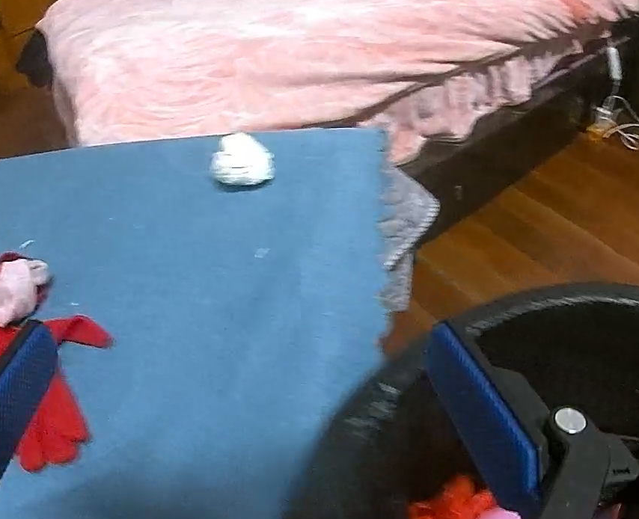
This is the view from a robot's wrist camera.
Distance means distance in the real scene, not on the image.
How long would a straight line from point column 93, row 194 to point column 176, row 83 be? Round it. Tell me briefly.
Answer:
29 cm or so.
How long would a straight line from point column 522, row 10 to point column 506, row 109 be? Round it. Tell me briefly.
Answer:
25 cm or so.
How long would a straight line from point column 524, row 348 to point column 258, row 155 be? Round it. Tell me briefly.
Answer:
28 cm or so.
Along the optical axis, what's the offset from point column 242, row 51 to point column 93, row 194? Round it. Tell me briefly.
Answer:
About -25 cm.
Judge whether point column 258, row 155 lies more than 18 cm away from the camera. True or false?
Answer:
True
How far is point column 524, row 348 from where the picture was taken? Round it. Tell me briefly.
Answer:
Maybe 28 cm.
